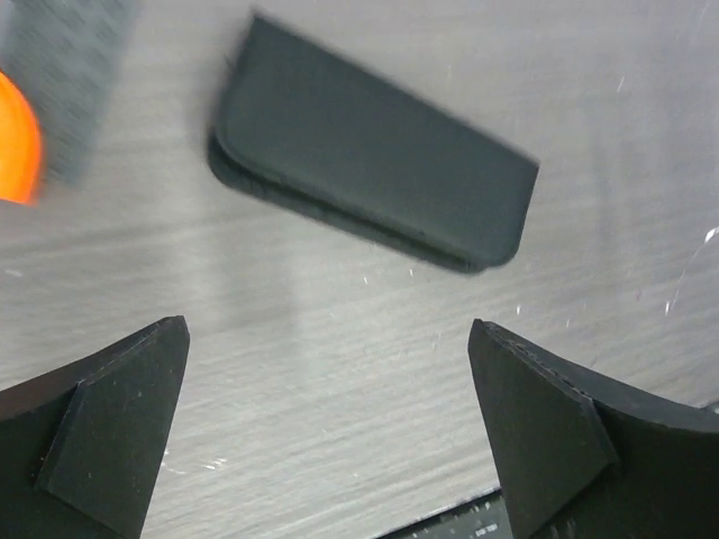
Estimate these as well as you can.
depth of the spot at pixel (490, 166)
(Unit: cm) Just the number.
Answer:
34.3
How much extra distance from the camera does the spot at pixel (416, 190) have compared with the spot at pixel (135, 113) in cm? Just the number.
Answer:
4.7
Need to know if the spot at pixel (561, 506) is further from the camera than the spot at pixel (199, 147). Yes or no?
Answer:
no
